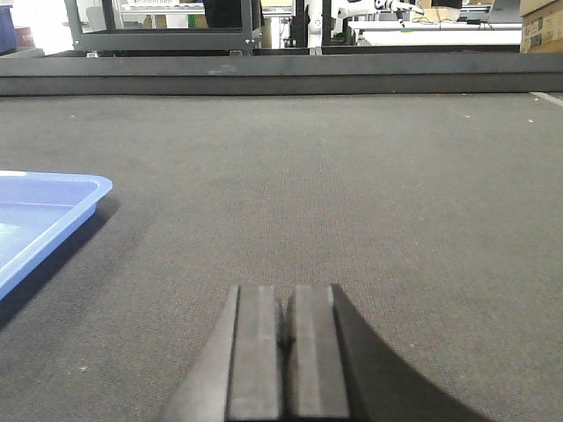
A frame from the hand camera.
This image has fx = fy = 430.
The point at 545,255 lies at roughly 38.5 cm from the camera.
Straight-line distance, the point at 336,233 to the point at 545,255: 18.3 cm.
The camera's distance to the point at 420,151 comes out to 62.4 cm.
The point at 391,83 has a depth from the camera of 92.5 cm.
A string stretched from the point at 427,328 to the point at 549,98 would measure 74.7 cm.
